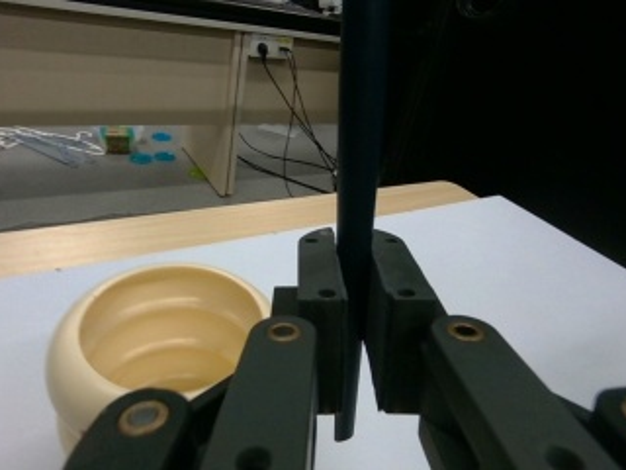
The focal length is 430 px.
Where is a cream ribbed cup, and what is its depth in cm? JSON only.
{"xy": [159, 331], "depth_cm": 23.3}
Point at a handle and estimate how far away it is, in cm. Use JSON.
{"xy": [358, 147], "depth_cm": 8.2}
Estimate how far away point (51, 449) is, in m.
0.23
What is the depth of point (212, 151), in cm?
186.6
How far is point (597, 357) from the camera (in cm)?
37.9
